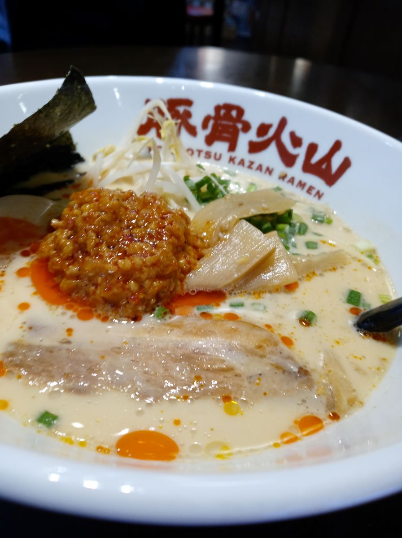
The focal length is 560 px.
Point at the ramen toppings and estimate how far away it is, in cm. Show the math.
Pixel: (121, 251)
Endpoints: (42, 243), (198, 258)
Size in the image = sqrt((198 - 42)**2 + (258 - 243)**2) = 157 px
Physical size ~ 5.9 cm
Distance from the camera = focal length * physical size / size in the image = 560 * 5.9 / 157 = 21.0 cm
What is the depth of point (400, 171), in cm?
24.7
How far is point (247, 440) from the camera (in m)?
0.170
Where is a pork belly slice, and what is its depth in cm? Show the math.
Pixel: (169, 363)
Endpoints: (5, 365), (298, 363)
Size in the image = sqrt((298 - 5)**2 + (365 - 363)**2) = 293 px
Physical size ~ 9.9 cm
Distance from the camera = focal length * physical size / size in the image = 560 * 9.9 / 293 = 18.9 cm
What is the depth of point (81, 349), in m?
0.192
